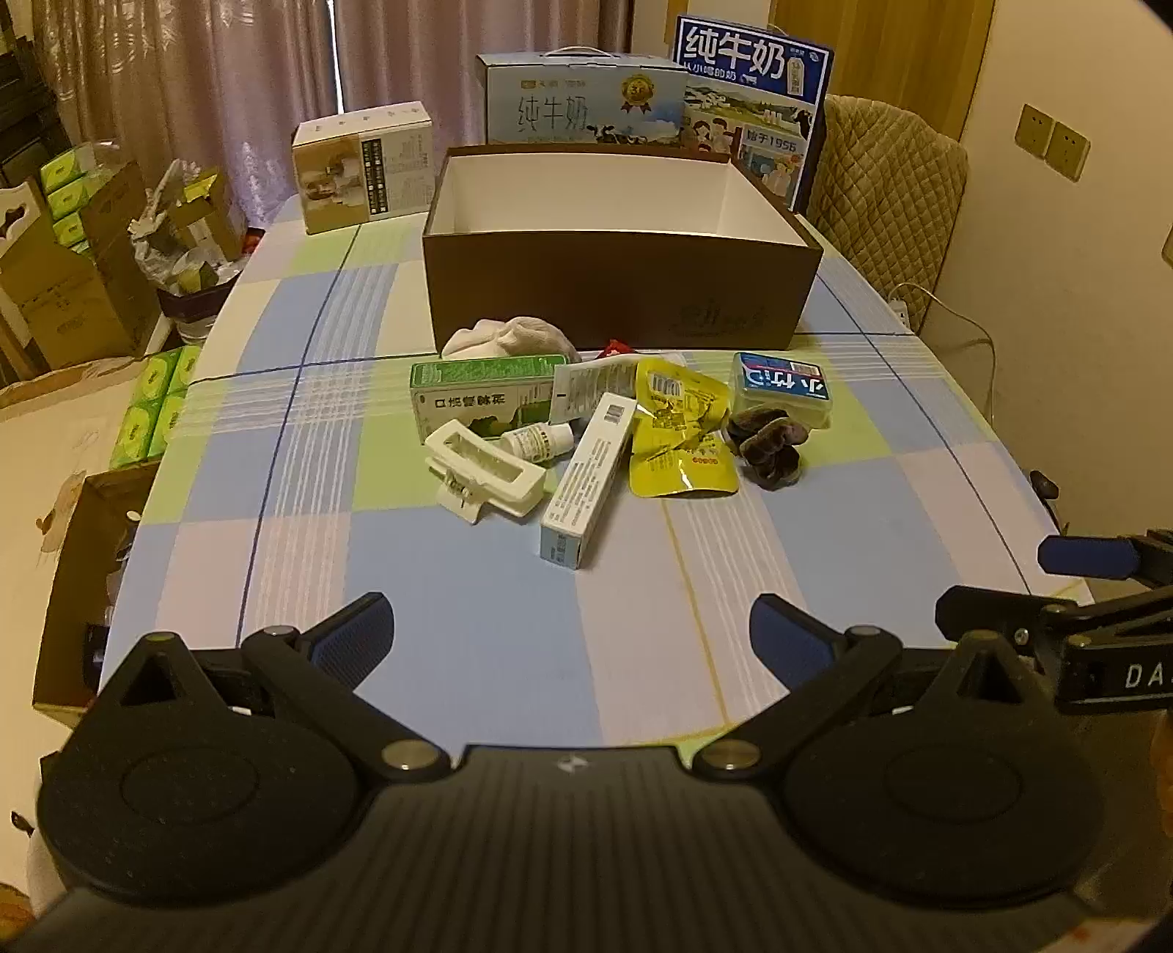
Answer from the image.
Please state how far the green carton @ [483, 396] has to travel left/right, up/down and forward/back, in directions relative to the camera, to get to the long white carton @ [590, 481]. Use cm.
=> Right by 7.3 cm, then down by 5.8 cm, then back by 3.9 cm
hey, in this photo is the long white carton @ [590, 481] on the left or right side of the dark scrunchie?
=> Left
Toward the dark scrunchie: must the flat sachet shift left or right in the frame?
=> Right
